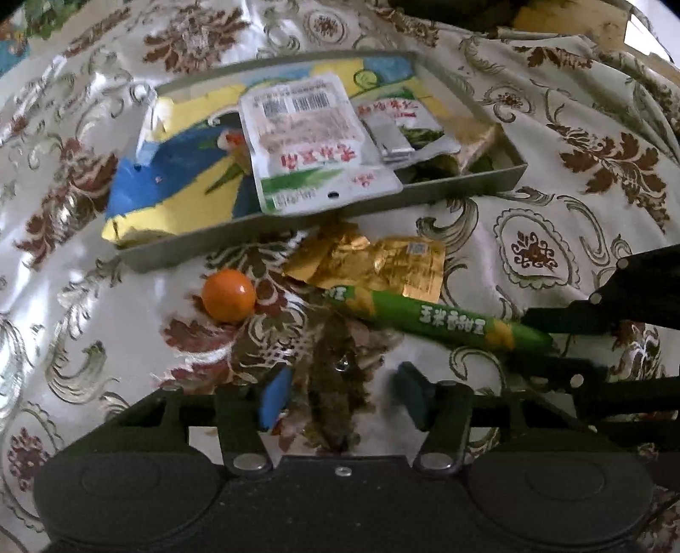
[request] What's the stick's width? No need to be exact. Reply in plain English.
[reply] A gripper closing on the stick needs an opening of about 19 millimeters.
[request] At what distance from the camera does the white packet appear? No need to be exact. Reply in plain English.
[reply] The white packet lies at roughly 225 millimeters from the camera.
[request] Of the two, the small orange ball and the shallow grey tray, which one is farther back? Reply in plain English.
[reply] Comparing the small orange ball with the shallow grey tray, the object at greater depth is the shallow grey tray.
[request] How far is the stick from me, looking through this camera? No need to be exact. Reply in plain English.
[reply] In this image, the depth of the stick is roughly 166 millimeters.
